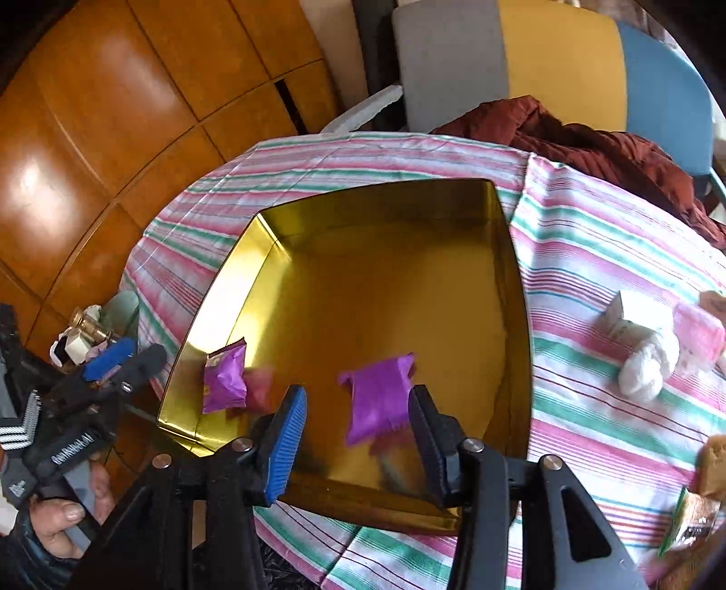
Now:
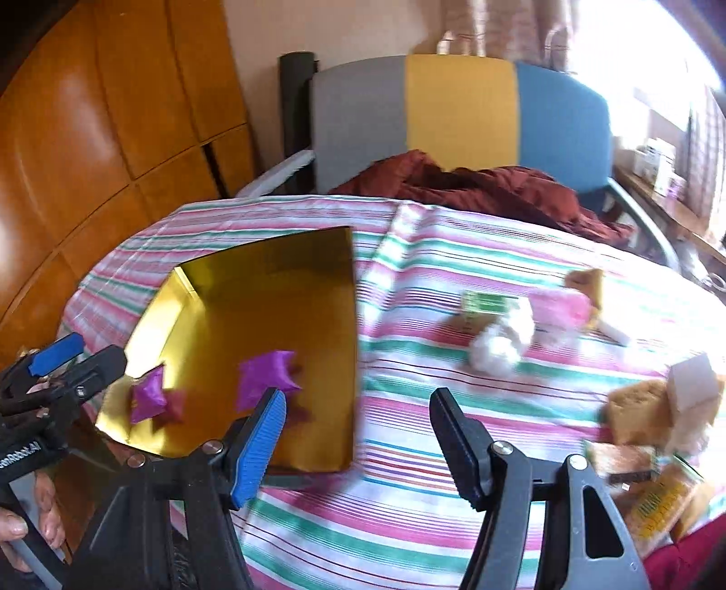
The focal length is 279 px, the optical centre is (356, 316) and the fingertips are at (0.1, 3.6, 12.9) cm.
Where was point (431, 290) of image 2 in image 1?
[576, 276]
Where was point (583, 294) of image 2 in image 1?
[723, 326]
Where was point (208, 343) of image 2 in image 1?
[297, 308]
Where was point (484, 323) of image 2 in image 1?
[638, 337]
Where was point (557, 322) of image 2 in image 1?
[698, 351]
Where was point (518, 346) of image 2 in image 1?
[665, 373]
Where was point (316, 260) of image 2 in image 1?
[434, 214]
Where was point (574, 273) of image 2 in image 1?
[712, 293]
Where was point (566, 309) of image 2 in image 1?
[707, 340]
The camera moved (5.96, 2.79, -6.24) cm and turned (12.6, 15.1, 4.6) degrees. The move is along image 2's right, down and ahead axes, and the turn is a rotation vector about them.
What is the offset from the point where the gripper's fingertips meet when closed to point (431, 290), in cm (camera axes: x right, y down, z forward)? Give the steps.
Same point in image 1: (576, 276)
Lens distortion: too large to triangulate
Depth: about 30.9 cm
Right of the camera: about 8.5 cm
Down from the camera: about -3.0 cm
From the fingertips = (right, down, depth) - fingertips = (8.5, -3.0, 30.9) - (0.1, 3.6, 12.9) = (8.4, -6.6, 18.0) cm
Between the fingers? no
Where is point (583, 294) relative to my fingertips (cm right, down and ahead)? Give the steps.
Same point in image 1: (723, 326)
Lens distortion: too large to triangulate
Depth: about 19.8 cm
Right of the camera: about 21.3 cm
Down from the camera: about -2.1 cm
From the fingertips = (right, down, depth) - fingertips = (21.3, -2.1, 19.8) - (0.1, 3.6, 12.9) = (21.2, -5.7, 6.9) cm
Between the fingers? no
